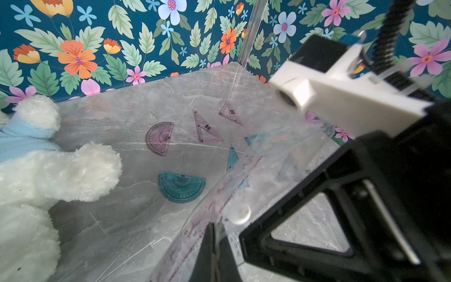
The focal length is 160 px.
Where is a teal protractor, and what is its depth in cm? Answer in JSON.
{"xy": [180, 187], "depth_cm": 32.5}
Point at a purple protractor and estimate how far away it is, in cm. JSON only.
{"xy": [158, 133], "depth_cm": 39.2}
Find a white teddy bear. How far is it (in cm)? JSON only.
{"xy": [44, 175], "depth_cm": 20.5}
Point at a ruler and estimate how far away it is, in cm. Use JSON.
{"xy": [202, 124], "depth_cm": 44.2}
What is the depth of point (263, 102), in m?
0.571
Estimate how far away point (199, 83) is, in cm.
55.1
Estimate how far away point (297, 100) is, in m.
0.104
